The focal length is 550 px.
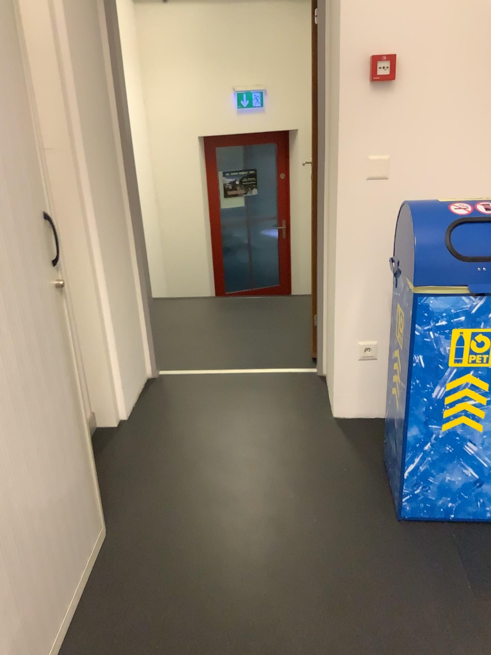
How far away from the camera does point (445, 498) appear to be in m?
1.89

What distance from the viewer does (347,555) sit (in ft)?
5.91

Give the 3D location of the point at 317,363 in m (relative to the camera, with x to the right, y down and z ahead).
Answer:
(0.39, 0.23, 2.91)

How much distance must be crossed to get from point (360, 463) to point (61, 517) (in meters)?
1.21

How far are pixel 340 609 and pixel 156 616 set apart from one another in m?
0.55

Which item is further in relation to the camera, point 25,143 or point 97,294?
point 97,294

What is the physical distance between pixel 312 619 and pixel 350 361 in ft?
3.88

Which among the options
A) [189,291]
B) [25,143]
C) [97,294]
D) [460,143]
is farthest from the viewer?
[189,291]

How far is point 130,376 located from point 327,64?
171 cm

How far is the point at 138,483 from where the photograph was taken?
220cm

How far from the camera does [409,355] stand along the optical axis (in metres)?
1.73

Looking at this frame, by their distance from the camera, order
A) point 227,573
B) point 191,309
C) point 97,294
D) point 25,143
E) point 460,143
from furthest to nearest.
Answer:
point 191,309, point 97,294, point 460,143, point 227,573, point 25,143

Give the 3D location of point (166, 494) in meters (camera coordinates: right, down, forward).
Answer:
(-0.31, 0.68, 2.13)

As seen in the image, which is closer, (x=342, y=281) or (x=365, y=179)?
(x=365, y=179)

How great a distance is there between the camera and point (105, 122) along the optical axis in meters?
2.36

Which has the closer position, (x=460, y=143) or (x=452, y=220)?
(x=452, y=220)

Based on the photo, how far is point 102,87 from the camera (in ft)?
7.59

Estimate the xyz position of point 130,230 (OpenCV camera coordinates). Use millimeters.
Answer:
(-564, -446, 2703)

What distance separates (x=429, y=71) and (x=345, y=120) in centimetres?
34

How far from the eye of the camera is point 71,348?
1.74 metres

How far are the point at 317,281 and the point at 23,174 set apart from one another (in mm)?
1638

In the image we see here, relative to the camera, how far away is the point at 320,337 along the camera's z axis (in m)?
2.76

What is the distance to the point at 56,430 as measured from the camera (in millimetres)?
1539
